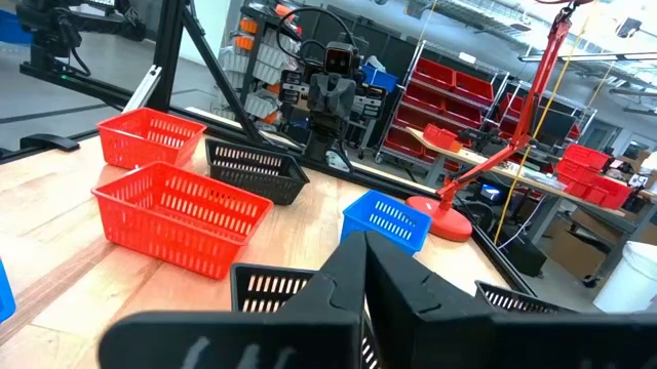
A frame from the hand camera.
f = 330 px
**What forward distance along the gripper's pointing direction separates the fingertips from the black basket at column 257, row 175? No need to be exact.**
36cm

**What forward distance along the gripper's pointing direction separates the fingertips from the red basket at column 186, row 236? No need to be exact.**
17cm

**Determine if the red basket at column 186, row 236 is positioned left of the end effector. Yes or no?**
yes

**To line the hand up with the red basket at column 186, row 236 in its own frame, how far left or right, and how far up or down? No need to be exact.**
14cm to the left, 9cm down

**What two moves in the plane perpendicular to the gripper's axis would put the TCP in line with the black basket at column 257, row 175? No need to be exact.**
12cm to the left, 10cm down

